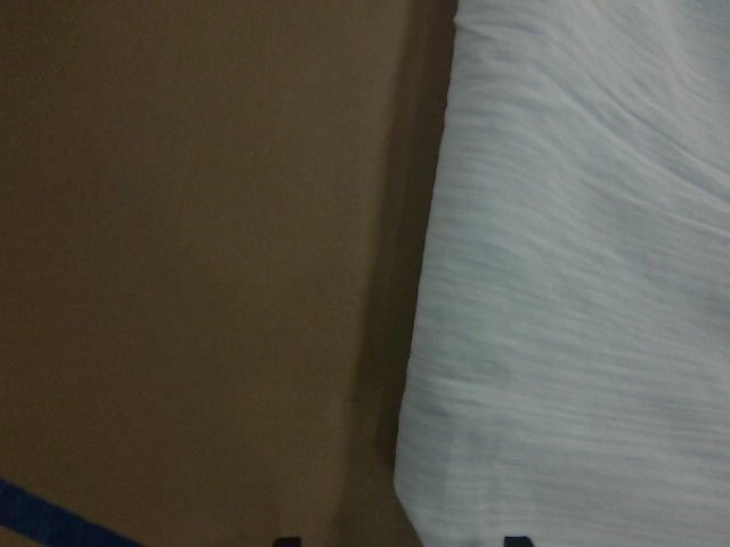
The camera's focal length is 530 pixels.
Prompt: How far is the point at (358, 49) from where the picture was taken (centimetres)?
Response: ~16.9 centimetres

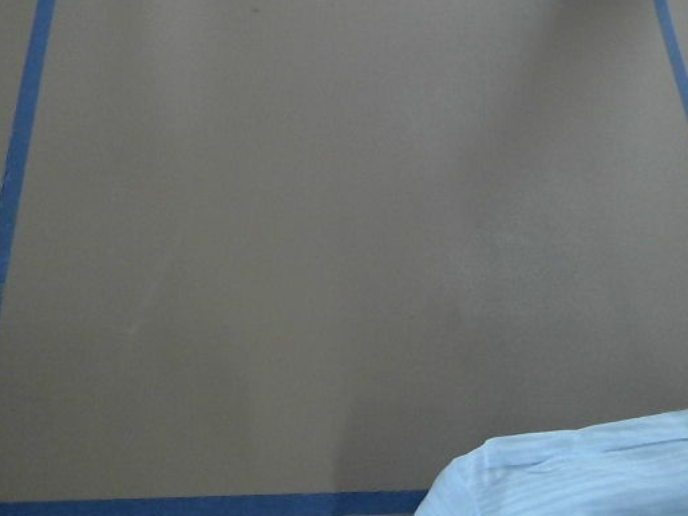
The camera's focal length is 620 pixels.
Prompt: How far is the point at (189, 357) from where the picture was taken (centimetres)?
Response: ~28.7 centimetres

